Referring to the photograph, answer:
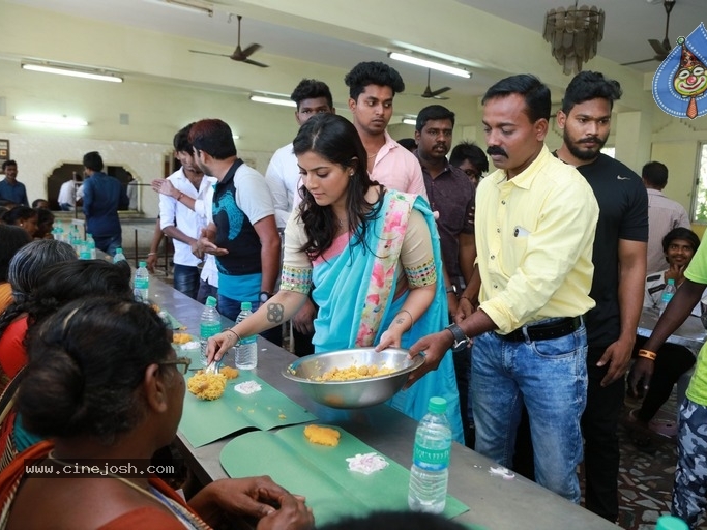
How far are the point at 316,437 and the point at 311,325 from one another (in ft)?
3.36

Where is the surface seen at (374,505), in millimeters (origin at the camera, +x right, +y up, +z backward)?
(46, -530, -1188)

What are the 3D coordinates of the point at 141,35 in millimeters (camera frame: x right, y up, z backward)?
(-3214, 3478, -8288)

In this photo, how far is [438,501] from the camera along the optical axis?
1.18 m

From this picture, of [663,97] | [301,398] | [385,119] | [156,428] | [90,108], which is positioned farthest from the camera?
[90,108]

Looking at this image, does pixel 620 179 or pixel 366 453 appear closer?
pixel 366 453

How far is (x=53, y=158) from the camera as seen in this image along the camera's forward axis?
9.93 meters

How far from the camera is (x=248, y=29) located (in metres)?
8.00

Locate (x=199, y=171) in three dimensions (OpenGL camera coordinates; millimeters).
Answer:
(-1139, 693, -4030)

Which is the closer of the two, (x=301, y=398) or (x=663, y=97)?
(x=301, y=398)

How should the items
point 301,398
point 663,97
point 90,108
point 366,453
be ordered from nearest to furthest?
point 366,453 → point 301,398 → point 663,97 → point 90,108

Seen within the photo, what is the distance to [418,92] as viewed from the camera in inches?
464

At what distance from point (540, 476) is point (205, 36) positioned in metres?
8.52

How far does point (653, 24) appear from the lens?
22.7 ft

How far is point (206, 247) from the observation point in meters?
2.95

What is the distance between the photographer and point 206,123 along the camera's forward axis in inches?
115

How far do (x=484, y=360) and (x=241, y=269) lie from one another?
5.14 feet

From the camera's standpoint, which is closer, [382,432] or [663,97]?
[382,432]

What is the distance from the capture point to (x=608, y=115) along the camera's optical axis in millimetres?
2129

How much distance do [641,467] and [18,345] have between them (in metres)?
3.04

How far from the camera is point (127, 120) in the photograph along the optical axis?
1044 cm

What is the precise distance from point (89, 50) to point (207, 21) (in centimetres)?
180

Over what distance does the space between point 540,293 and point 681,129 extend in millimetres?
10079
